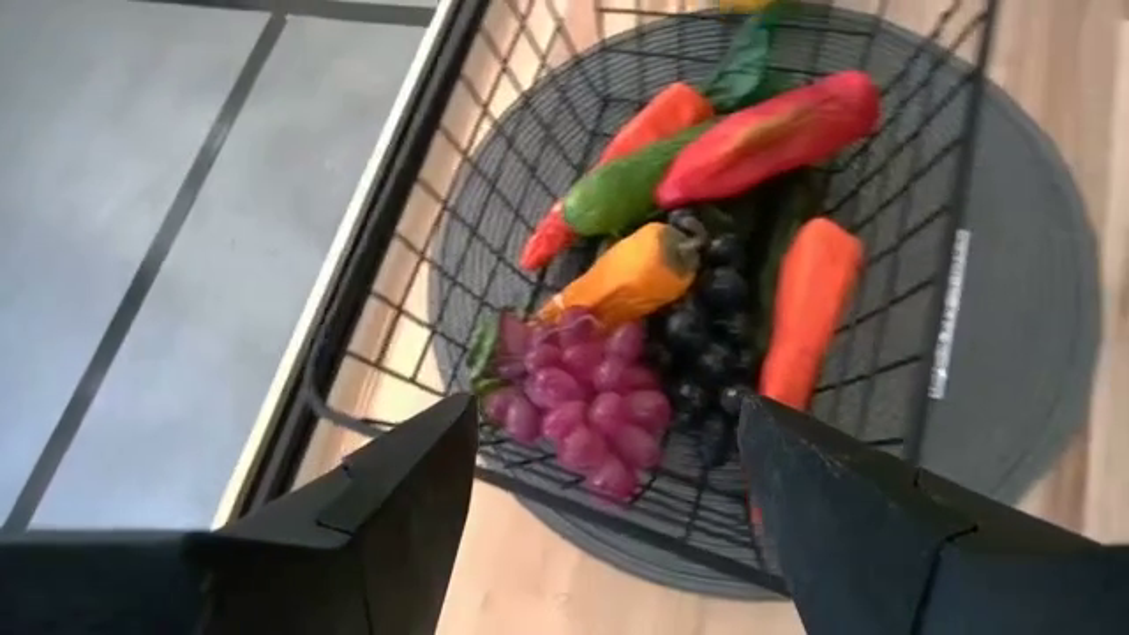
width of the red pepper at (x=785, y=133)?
1.4 inches

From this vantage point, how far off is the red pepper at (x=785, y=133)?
11.0 inches

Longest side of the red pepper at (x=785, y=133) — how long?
4.7 inches

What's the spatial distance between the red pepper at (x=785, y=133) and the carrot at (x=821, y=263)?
2.8 inches

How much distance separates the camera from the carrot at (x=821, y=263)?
10.1 inches

